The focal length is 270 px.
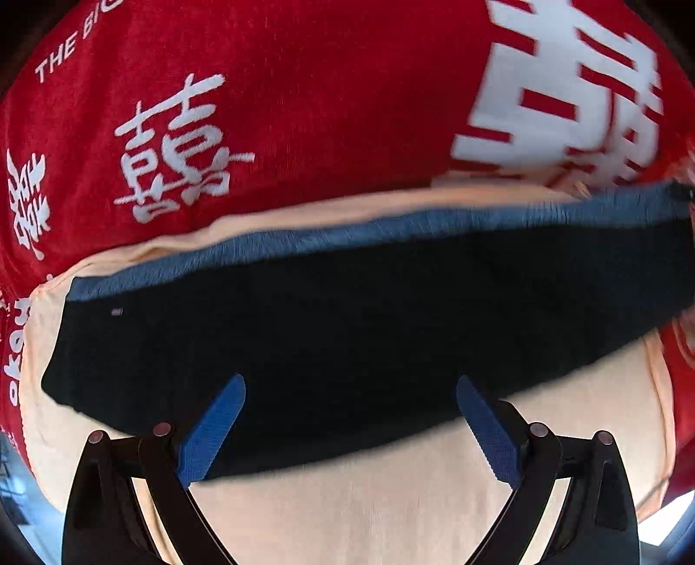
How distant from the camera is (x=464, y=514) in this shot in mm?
131

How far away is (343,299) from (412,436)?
0.11 m

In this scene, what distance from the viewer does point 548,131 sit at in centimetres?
17.1

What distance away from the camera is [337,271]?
0.21 meters

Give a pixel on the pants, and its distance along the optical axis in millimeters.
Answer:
(347, 330), 191 millimeters

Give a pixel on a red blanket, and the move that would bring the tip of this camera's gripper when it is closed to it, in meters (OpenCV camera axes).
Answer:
(305, 108), offset (-0.034, -0.187, 0.043)

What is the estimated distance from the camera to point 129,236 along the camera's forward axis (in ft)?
0.87

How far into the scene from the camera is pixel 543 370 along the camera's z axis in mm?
165

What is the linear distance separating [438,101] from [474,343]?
7.74 inches

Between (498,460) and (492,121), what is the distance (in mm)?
254

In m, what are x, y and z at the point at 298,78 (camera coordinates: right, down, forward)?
(-0.038, -0.168, 0.151)

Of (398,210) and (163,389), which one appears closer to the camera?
(163,389)

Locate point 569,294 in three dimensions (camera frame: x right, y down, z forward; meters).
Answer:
(0.209, -0.003, 0.189)

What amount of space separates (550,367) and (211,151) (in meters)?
0.35

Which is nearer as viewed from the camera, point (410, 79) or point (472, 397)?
point (472, 397)

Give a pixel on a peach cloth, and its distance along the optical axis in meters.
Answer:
(390,500), 0.144 meters

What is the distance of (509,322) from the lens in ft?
0.59

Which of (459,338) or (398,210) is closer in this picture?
(459,338)

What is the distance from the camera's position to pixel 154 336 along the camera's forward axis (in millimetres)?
210

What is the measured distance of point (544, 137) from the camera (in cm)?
17.8
